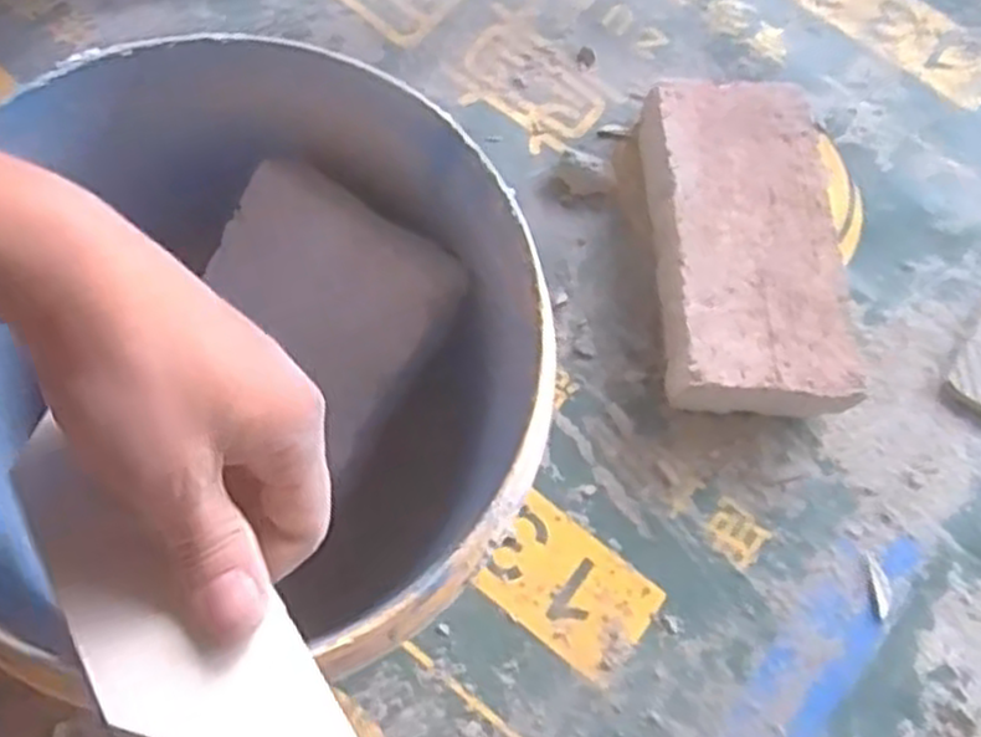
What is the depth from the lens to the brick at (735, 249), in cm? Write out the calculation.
Edges: (729, 83), (769, 415)
True size parallel to the image plane ≈ 21.4 cm
Apparent size = √((769 − 729)² + (415 − 83)²) = 334 px
Focal length ≈ 910 px
Distance = focal length × true size ÷ apparent size = 910 × 21.4 ÷ 334 = 58.3 cm
